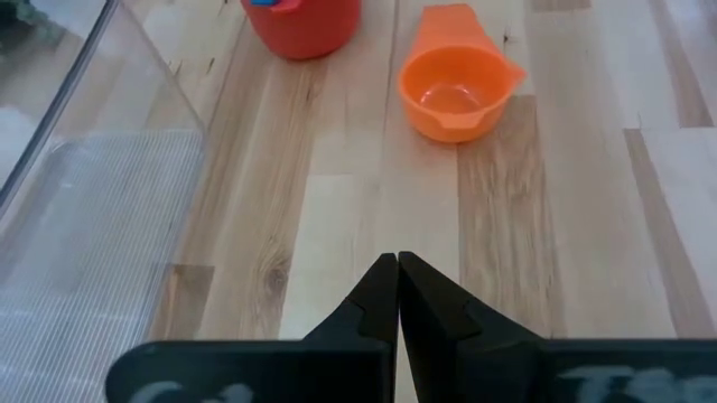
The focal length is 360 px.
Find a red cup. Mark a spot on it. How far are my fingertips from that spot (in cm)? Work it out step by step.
Where the fingertips would meet: pixel (395, 269), depth ≈ 11.0 cm
Red cup: pixel (305, 28), depth ≈ 22.7 cm
Forward = object depth - fingertip depth = 22.7 - 11.0 = 11.7 cm
Right of the fingertips ≈ -4.6 cm
Down from the fingertips ≈ -13.0 cm
Straight-line distance = sqrt(forward^2 + right^2 + down^2) = sqrt(11.7^2 + (-4.6)^2 + (-13.0)^2) = 18.1 cm
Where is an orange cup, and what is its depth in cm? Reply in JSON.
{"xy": [459, 80], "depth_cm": 21.7}
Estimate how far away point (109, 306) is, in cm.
19.7
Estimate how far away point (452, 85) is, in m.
0.22
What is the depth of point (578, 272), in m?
0.17
